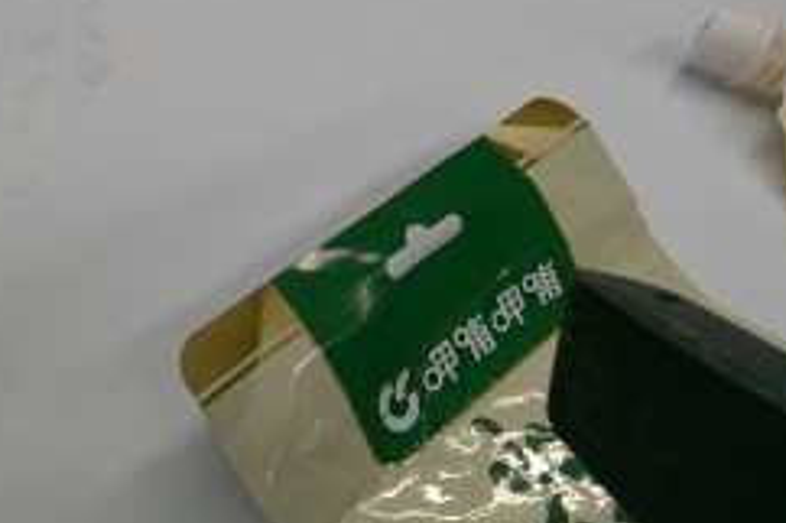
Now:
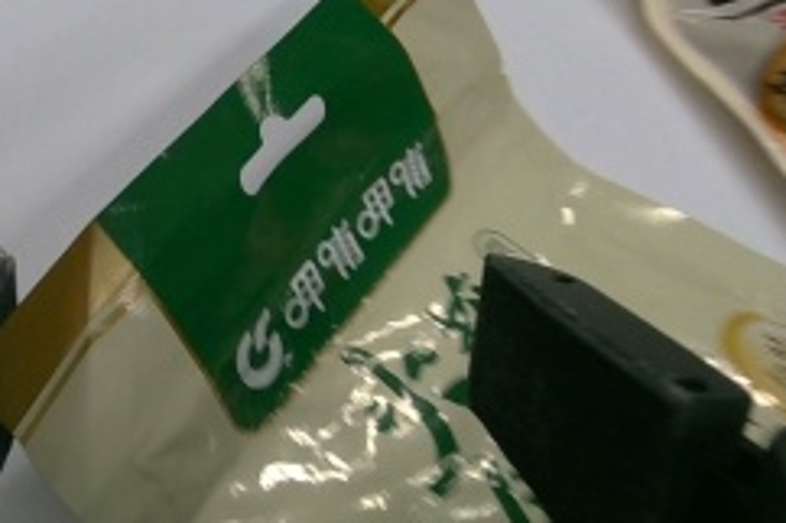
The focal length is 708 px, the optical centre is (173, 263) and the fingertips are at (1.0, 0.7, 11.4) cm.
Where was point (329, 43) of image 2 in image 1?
[467, 177]
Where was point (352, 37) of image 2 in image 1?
[489, 174]
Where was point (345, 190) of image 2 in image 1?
[481, 289]
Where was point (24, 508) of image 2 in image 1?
[197, 458]
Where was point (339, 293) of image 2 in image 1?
[471, 371]
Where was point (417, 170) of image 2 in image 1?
[548, 283]
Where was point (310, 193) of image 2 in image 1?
[448, 287]
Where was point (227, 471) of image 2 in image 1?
[366, 491]
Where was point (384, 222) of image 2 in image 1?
[516, 321]
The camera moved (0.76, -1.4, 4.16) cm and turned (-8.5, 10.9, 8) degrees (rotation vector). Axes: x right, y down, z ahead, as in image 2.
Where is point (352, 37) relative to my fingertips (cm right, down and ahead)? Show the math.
Same point in image 1: (489, 174)
Lens distortion: too large to triangulate
Estimated depth: about 12.3 cm
Right of the camera = (x - centre x) * depth / focal length = (352 - 173) * 12.3 / 708 = 3.1 cm
Down from the camera = (y - centre y) * depth / focal length = (37 - 263) * 12.3 / 708 = -3.9 cm
From the fingertips = (right, down, depth) - fingertips = (3.1, -3.9, 12.3) - (1.0, 0.7, 11.4) = (2.1, -4.6, 0.9) cm
Between the fingers? no
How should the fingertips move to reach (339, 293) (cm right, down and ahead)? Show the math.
Same point in image 1: (471, 371)
Lens distortion: small
Corrected for the turn = (471, 371) rotated by (8.5, -10.9, -8) degrees = (325, 231)
Shift in y = 231 - 293 = -62 px
Pixels from centre = 231 - 263 = -32 px
Depth = (focal length * move down - pixels from centre * move ahead) / shift = (708 * (-1.4) - (-32) * 4.16) / (-62) = (-991.2 - (-133.12)) / (-62) = -858.08 / (-62) = 13.8 cm
Right of the camera = (x - centre x) * depth / focal length = (339 - 173) * 13.8 / 708 = 3.2 cm
Down from the camera = (y - centre y) * depth / focal length = (293 - 263) * 13.8 / 708 = 0.6 cm
From the fingertips = (right, down, depth) - fingertips = (3.2, 0.6, 13.8) - (1.0, 0.7, 11.4) = (2.2, -0.1, 2.4) cm
Between the fingers? no
